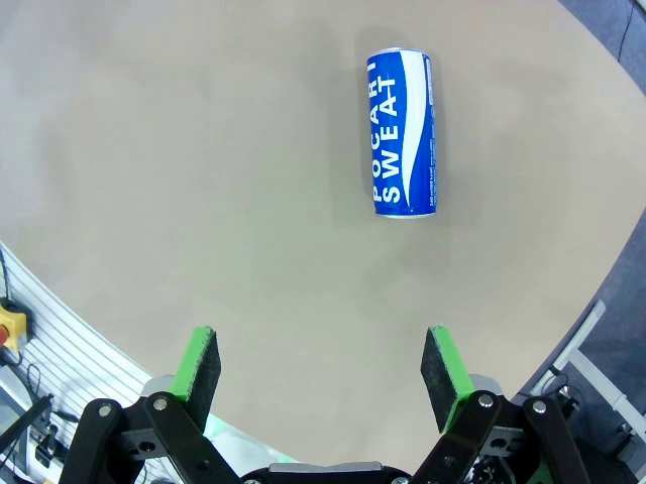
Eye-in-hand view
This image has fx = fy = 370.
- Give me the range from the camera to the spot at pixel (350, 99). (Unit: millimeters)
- Roughly 300 mm.
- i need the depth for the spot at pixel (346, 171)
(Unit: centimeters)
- About 31.5 cm.
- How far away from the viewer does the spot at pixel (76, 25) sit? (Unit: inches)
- That's 11.3 in.
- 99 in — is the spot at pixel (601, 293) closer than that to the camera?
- Yes.
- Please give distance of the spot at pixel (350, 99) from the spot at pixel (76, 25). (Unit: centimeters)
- 33.1 cm
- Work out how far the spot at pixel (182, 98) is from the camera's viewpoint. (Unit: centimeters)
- About 30.6 cm.
